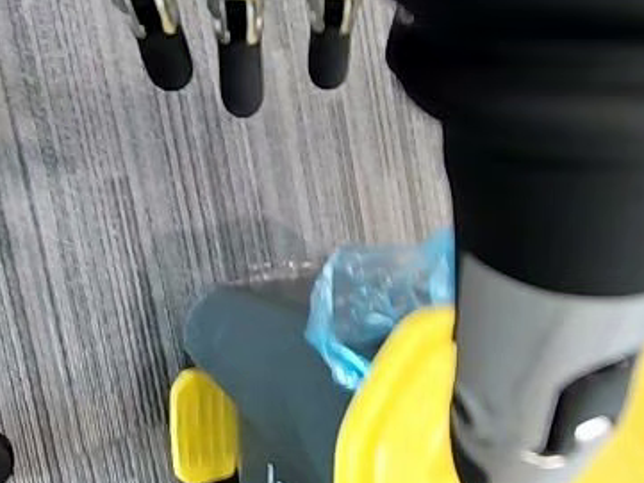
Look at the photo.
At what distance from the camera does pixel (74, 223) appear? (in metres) 0.565 m
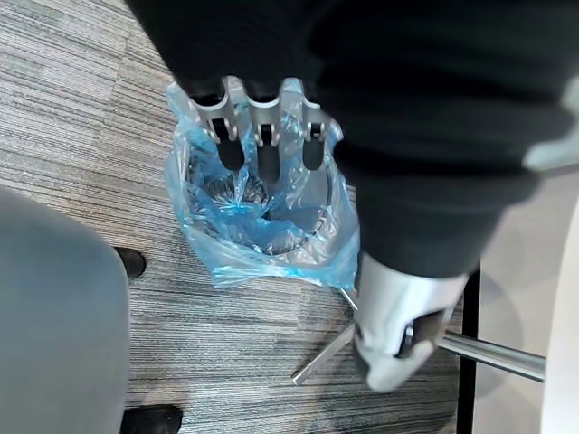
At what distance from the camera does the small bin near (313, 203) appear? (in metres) 0.446 m
